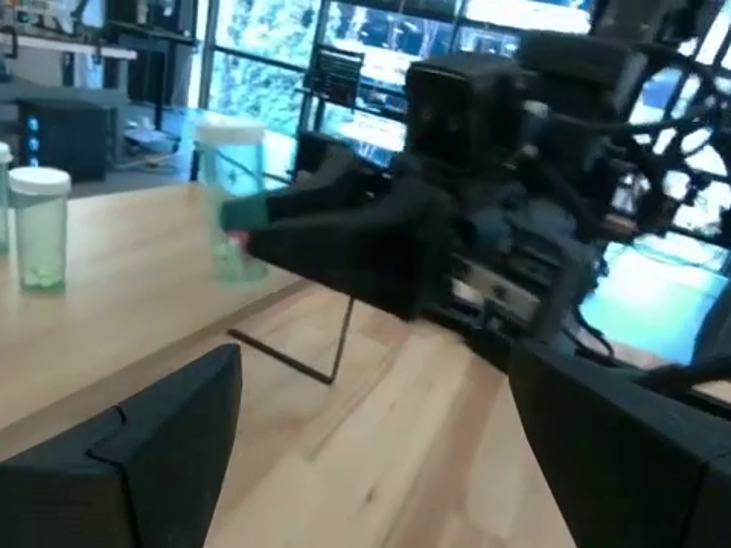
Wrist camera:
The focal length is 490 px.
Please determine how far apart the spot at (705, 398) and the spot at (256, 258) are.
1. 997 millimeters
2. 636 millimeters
2. 636 millimeters
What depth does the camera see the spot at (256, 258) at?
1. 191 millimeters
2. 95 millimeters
1. 191 millimeters
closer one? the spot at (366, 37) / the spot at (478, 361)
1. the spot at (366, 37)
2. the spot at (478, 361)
2. the spot at (478, 361)
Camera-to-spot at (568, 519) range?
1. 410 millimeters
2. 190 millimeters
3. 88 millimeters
3. 88 millimeters
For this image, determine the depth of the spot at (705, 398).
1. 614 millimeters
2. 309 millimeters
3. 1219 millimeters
1. 614 millimeters
